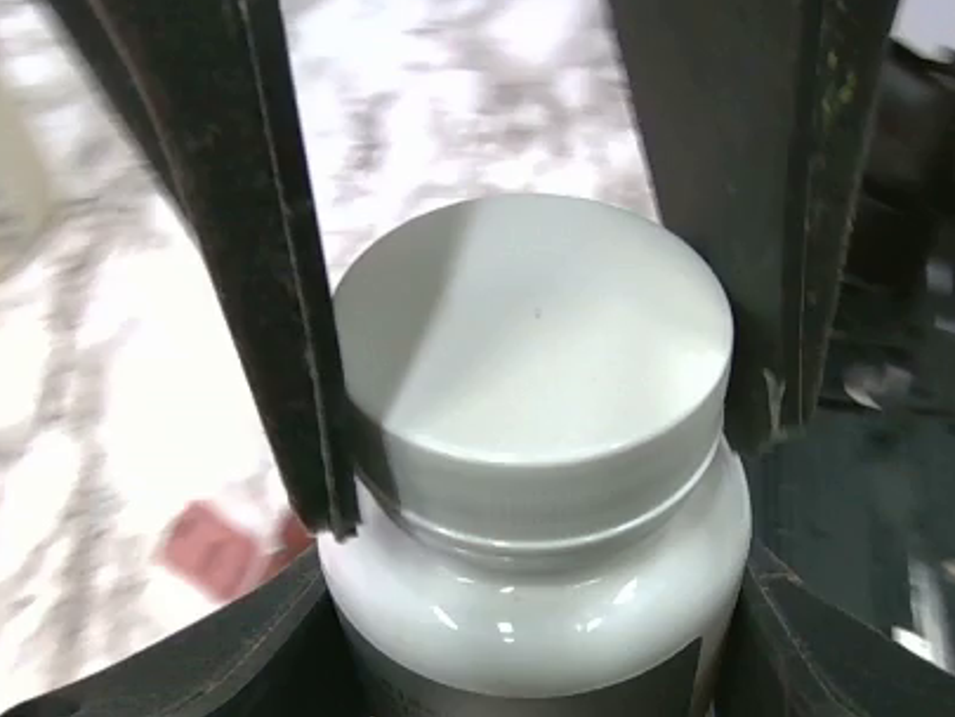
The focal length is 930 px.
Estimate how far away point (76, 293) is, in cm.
45.8
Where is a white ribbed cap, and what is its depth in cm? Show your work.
Position in the image: (536, 343)
Endpoints: (350, 397), (728, 342)
Size in the image = sqrt((728 - 350)**2 + (397 - 342)**2) = 382 px
Real size ~ 3.5 cm
Distance = focal length * real size / size in the image = 930 * 3.5 / 382 = 8.5 cm
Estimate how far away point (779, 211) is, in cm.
8.0
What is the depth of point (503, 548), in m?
0.085
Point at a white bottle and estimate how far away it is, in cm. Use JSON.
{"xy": [536, 579], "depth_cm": 9.0}
